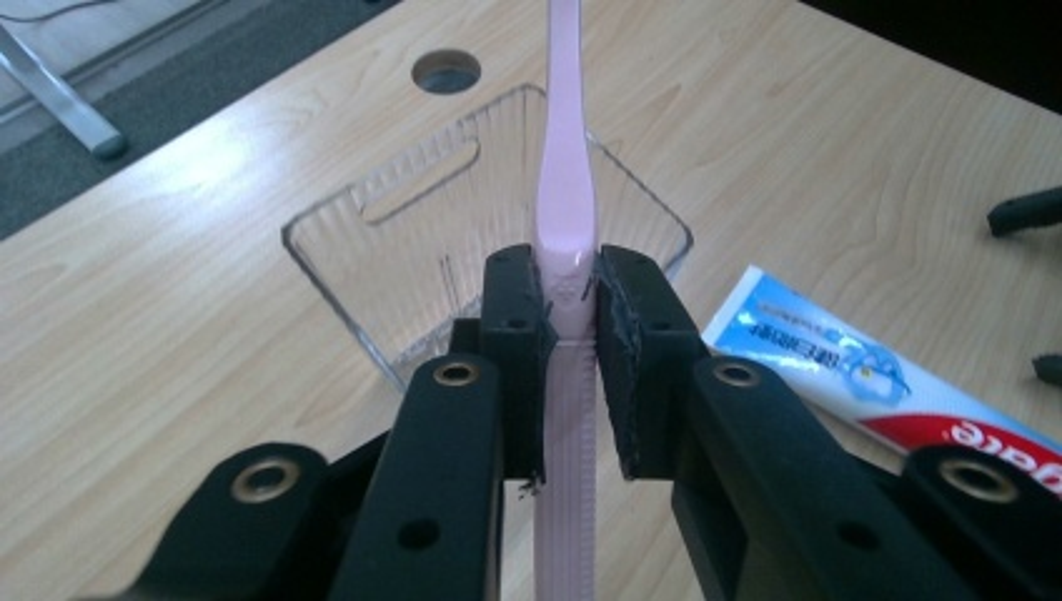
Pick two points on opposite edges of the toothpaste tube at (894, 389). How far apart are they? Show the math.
Actual span ≈ 4.0 cm
Edges: (870, 435), (911, 360)
Span in the image = √((911 − 870)² + (435 − 360)²) = 85 px
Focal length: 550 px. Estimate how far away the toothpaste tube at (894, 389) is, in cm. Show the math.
Depth = focal length × actual span ÷ span in the image = 550 × 4.0 ÷ 85 = 25.9 cm
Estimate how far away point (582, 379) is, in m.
0.099
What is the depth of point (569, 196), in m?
0.096
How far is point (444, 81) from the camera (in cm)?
39.3
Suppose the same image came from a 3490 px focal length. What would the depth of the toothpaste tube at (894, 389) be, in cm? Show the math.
Depth = focal length × actual span ÷ span in the image = 3490 × 4.0 ÷ 85 = 164.2 cm
